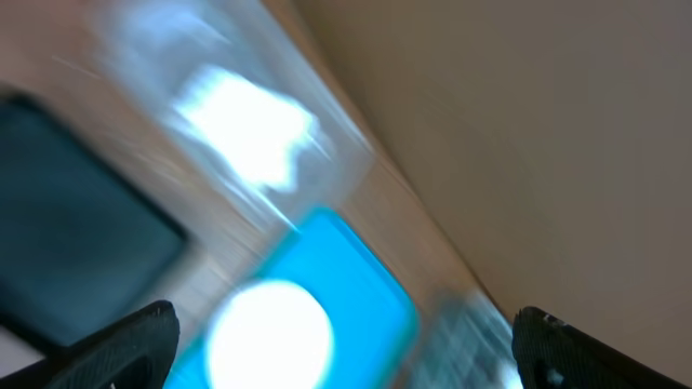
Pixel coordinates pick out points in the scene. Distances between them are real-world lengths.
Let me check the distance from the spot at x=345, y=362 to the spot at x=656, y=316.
52.6 cm.
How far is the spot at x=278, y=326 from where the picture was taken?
52.7 cm.
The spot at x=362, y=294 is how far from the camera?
63.4 cm.
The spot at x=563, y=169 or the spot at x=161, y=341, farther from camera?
The spot at x=563, y=169.
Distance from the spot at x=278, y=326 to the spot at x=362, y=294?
17.1 cm.
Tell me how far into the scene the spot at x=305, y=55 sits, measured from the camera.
61.9 cm.
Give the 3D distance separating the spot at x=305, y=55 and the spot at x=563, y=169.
45.4 cm.
